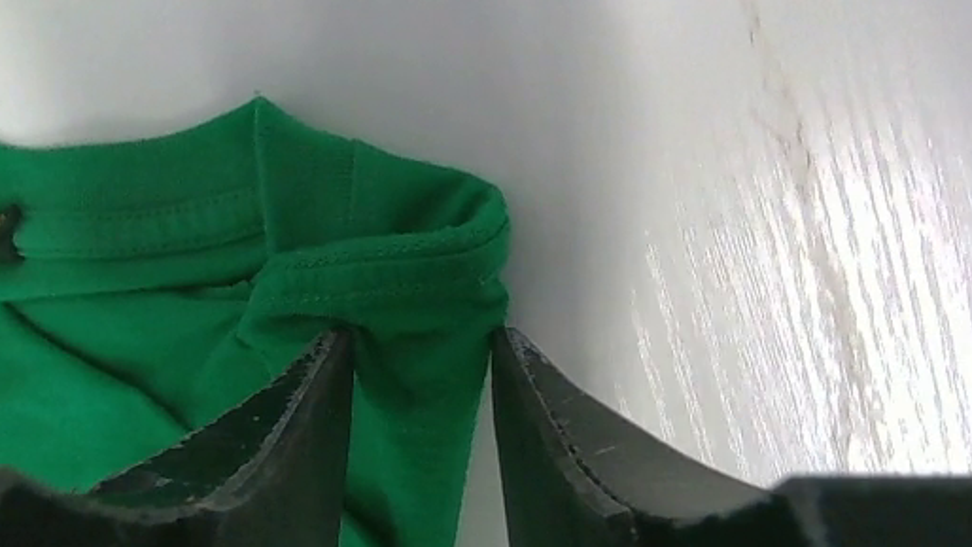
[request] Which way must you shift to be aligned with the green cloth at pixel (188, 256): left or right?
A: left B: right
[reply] A
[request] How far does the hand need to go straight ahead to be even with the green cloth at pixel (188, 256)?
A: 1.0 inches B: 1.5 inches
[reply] A
